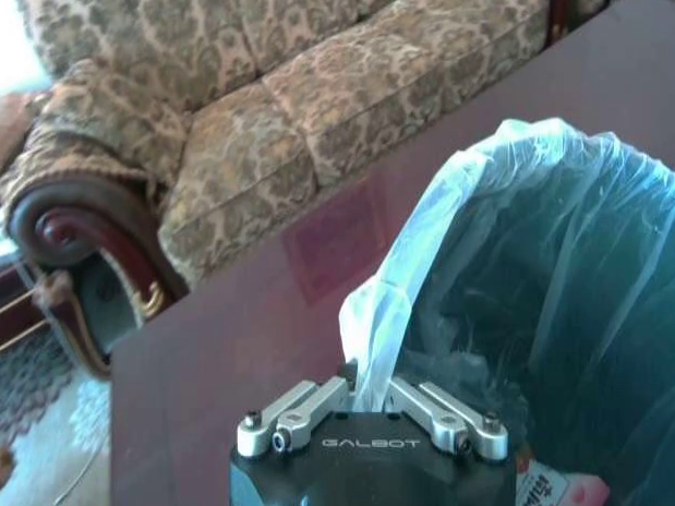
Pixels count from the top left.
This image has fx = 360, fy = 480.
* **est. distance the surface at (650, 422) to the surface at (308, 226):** 67.0 cm
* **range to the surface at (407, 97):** 125.6 cm
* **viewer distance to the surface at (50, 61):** 130.2 cm
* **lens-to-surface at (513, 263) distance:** 27.9 cm
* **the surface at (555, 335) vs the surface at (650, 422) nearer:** the surface at (650, 422)
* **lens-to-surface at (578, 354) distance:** 28.3 cm
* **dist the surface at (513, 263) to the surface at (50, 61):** 165.9 cm
